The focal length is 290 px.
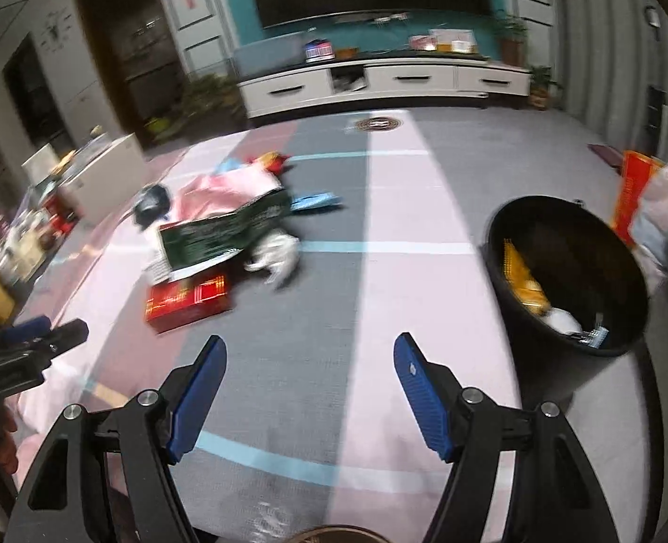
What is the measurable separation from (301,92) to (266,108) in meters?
0.274

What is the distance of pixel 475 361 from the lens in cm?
19.5

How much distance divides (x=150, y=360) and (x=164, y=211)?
279mm

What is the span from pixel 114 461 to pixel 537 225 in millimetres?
540

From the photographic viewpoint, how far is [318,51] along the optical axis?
1.495 meters

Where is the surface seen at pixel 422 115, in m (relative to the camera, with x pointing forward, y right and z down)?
(1.611, 0.582, -0.991)

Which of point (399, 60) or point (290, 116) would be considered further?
point (290, 116)

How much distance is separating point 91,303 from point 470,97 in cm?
228.2

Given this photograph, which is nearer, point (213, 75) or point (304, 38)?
point (304, 38)

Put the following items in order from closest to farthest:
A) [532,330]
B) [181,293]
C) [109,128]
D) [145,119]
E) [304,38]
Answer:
[532,330]
[181,293]
[304,38]
[109,128]
[145,119]

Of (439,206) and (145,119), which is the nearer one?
(439,206)

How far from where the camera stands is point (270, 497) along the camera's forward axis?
14.9cm

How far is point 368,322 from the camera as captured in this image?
0.768 feet

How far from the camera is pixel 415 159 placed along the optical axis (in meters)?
0.400

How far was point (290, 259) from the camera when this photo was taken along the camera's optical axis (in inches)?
10.47

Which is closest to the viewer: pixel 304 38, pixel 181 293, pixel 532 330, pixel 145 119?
pixel 532 330

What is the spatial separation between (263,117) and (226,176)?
1.850m

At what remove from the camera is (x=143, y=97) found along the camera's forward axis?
2342 millimetres

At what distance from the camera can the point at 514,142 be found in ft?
4.207

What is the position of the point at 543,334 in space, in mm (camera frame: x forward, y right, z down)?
(185, 169, 51)

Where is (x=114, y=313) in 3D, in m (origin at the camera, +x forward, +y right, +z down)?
(0.281, -0.268, 0.054)

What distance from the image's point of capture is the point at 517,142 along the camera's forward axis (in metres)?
1.276

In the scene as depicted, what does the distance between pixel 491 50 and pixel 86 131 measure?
388.3 cm
